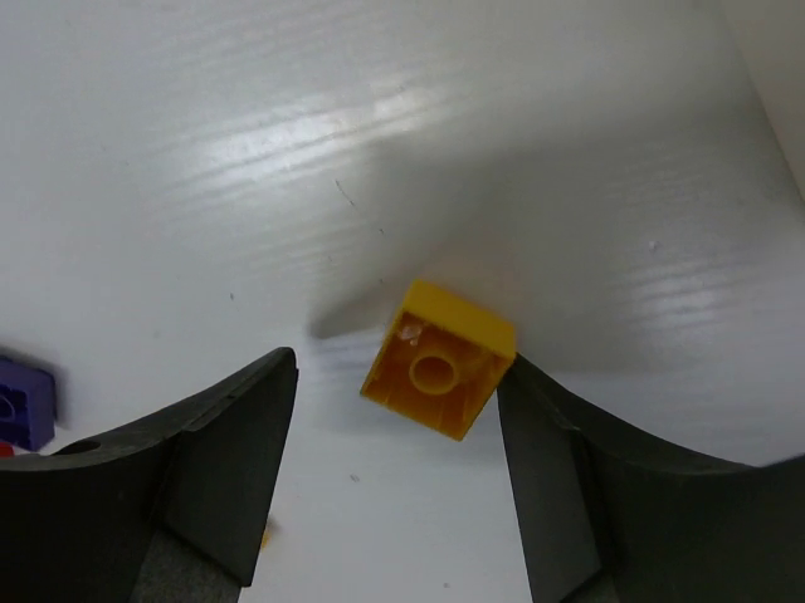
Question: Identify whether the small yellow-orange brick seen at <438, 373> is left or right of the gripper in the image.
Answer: Right, that's it.

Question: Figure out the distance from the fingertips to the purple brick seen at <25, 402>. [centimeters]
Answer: I estimate 13.9 centimetres.

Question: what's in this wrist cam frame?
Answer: A close-up of a pale, shiny surface with a few small coloured toy bricks and two dark gripper fingers reaching in from the bottom.

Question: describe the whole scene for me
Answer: Two dark gripper fingers come in from the bottom, with a yellow-orange toy brick between their tips, its hollow side with a round tube facing the camera. The surface behind is pale and glossy, with light reflections, soft shadows and a few small marks. Purple and red pieces show at the left edge, a bit of yellow peeks out by the left finger, and a plain beige object cuts into the top right corner.

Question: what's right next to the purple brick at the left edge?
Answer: A bit of something red is just below it, mostly cut off by the frame.

